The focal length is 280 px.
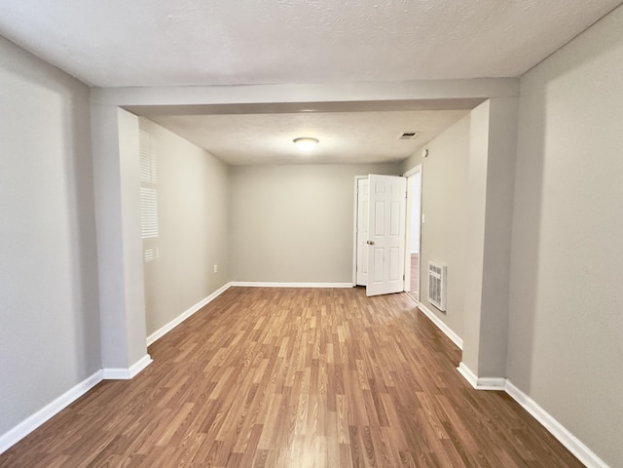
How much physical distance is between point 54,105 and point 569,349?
3679 millimetres

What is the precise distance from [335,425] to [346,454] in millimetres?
226

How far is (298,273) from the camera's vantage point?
5434 mm

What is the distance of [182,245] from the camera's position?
12.0ft

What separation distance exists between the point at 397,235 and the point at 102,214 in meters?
4.14

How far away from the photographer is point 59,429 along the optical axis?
5.83 ft

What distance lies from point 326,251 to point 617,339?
4.20 m

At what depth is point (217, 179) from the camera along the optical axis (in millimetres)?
4785

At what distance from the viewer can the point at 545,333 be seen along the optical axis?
1.82m

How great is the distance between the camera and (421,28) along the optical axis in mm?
1508

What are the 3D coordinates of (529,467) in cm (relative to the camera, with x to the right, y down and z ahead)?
(118, 126, 150)

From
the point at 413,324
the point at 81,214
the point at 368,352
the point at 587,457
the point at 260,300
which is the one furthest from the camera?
the point at 260,300

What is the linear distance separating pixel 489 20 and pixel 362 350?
8.89ft

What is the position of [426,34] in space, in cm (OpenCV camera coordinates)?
(65, -112, 156)

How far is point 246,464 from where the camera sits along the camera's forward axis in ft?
4.96

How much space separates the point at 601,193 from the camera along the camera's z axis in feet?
4.80

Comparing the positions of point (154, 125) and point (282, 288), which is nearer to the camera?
point (154, 125)

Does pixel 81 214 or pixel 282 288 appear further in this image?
pixel 282 288

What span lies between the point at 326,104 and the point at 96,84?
1813mm

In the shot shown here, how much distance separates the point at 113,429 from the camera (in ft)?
5.84

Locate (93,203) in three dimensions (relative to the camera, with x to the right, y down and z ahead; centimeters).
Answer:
(-176, -25, 225)

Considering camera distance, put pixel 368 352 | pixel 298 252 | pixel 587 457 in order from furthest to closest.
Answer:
pixel 298 252
pixel 368 352
pixel 587 457

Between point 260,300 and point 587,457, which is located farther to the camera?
point 260,300
